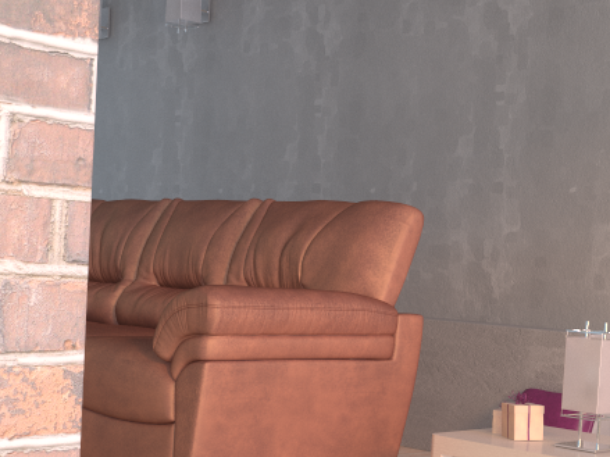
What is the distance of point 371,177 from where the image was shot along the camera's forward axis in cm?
548

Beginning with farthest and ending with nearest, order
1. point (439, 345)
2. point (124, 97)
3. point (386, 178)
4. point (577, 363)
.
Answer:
point (124, 97) → point (386, 178) → point (439, 345) → point (577, 363)

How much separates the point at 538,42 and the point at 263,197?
1684 mm

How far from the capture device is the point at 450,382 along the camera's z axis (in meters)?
4.85

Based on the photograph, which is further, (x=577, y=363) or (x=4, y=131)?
(x=577, y=363)

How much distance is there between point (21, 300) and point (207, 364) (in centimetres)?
267

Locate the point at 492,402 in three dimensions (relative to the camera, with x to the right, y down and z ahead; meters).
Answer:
(0.72, 0.67, 4.70)

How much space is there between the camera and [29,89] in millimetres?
869

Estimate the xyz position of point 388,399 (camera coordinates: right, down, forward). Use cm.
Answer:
(28, 57, 405)

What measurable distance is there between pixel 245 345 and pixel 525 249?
166 centimetres

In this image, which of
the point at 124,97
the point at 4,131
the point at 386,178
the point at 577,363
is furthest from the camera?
the point at 124,97

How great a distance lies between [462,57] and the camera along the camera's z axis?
5.15m

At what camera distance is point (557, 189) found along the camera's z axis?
475 centimetres

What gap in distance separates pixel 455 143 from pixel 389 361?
55.4 inches

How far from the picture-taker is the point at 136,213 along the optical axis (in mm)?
5125

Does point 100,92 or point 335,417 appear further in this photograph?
point 100,92

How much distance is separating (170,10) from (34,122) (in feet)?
18.3

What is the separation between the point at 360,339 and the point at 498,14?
1.75 metres

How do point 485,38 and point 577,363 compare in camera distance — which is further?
point 485,38

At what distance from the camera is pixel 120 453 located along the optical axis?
377cm

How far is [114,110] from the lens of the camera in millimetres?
6938

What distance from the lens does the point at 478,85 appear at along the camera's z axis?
5.07 metres

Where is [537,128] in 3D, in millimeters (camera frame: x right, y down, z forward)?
(908, -388, 4845)
